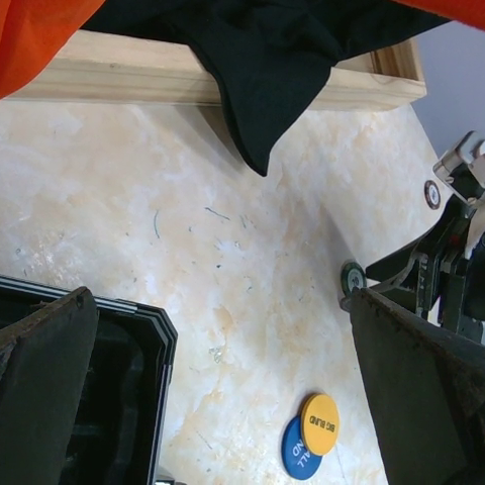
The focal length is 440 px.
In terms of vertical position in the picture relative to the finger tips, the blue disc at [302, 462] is further down.
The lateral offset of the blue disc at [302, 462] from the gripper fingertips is 63mm right.
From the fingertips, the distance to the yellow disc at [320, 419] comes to 257mm.
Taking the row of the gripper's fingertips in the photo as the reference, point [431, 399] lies below it.
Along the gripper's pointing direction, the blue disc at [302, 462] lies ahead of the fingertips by 7mm.
